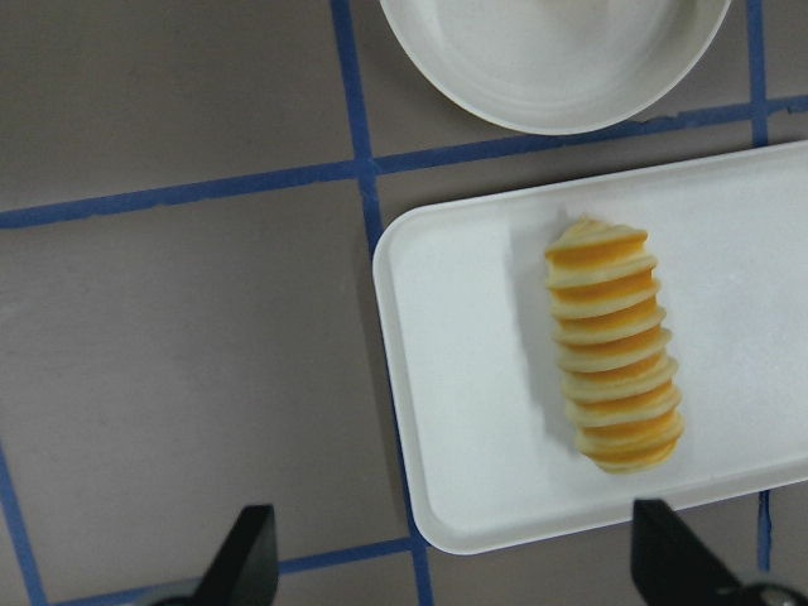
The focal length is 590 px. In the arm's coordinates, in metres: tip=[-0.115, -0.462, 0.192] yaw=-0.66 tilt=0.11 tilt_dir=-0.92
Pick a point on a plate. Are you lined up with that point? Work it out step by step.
Plate: at (498, 479)
Where the gripper would land: (394, 355)
Gap right in the image ≈ 0.066 m
Gap up in the image ≈ -0.087 m
Image right, in the arm's axes = (cos(yaw), sin(yaw)) = (cos(-0.66), sin(-0.66)) = (0.790, -0.613)
Image up, in the arm's axes = (-sin(yaw), cos(yaw)) = (0.613, 0.790)
Move = gap right × image right + gap up × image up = 0.066 × (0.790, -0.613) + (-0.087) × (0.613, 0.790) = (-0.001, -0.109) m
Target = tip + move = (-0.115, -0.462) + (-0.001, -0.109) = (-0.116, -0.571) m
Distance to move = √((-0.001)² + (-0.109)²) = 0.109 m
Lined up (within 0.02 m)? 0.109 ≥ 0.02, so no
